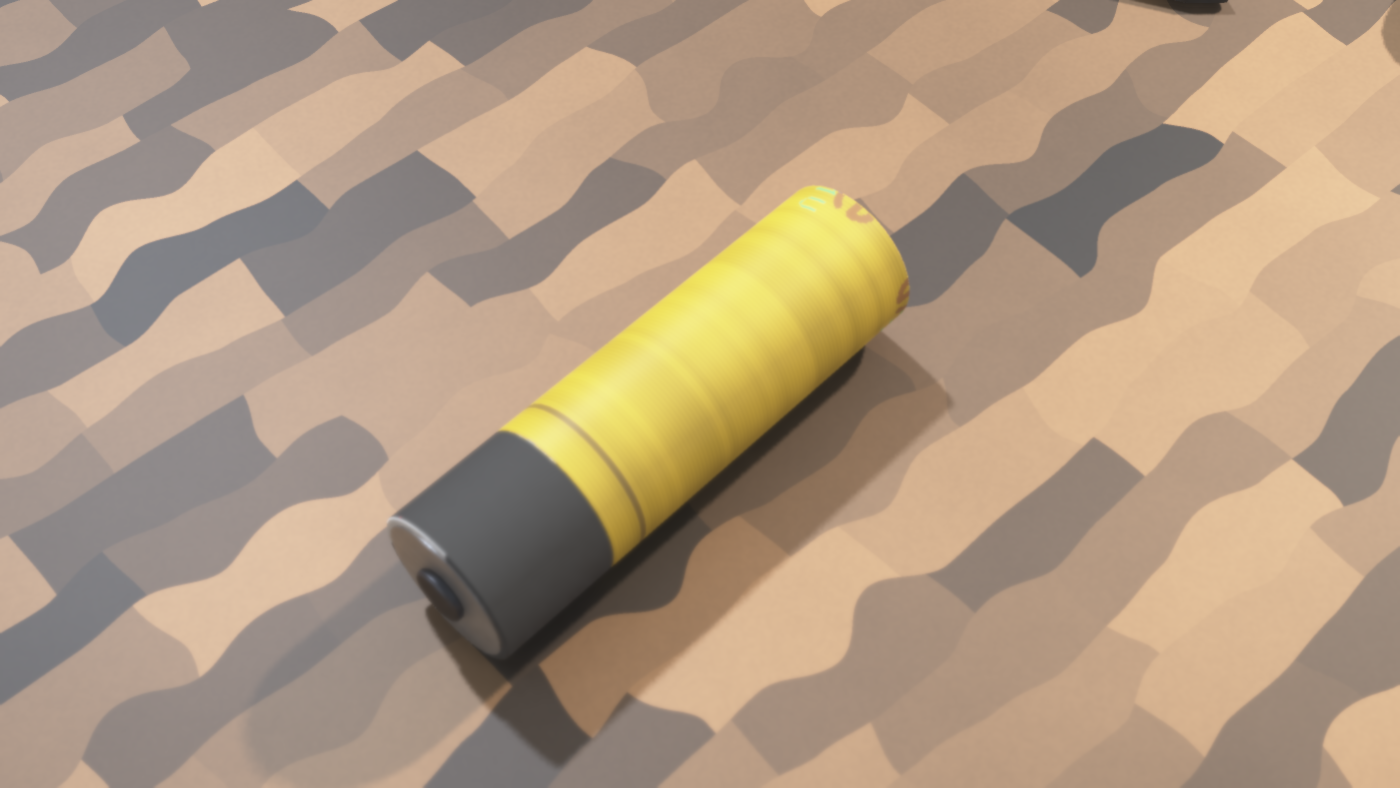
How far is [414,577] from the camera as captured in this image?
202 mm

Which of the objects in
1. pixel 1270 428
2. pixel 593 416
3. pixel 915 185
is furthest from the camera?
pixel 915 185

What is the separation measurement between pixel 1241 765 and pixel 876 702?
4.2 cm

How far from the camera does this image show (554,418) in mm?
196

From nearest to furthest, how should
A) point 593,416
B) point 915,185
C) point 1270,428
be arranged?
point 593,416, point 1270,428, point 915,185

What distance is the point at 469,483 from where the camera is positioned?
191 mm

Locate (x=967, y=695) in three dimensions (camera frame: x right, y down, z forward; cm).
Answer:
(3.1, 3.5, 19.9)

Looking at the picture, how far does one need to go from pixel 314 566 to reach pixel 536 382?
0.124ft

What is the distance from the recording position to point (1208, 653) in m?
0.201

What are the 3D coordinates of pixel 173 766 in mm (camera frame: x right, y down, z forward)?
(-60, 43, 194)

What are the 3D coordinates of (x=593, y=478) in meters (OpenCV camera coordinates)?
(-0.012, 0.010, 0.193)

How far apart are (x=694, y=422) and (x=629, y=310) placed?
0.036 metres

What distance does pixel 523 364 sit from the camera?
0.226 m

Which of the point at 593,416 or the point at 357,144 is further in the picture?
the point at 357,144

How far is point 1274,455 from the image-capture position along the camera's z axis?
217 mm

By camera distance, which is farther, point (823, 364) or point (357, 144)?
point (357, 144)

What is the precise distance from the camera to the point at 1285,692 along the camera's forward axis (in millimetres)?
199

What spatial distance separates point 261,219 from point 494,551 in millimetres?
79

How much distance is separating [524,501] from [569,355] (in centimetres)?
4.1

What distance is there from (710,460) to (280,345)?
0.065 meters

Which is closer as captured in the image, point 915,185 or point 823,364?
point 823,364

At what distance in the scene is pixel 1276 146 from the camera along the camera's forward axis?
0.812ft

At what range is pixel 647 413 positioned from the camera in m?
0.197
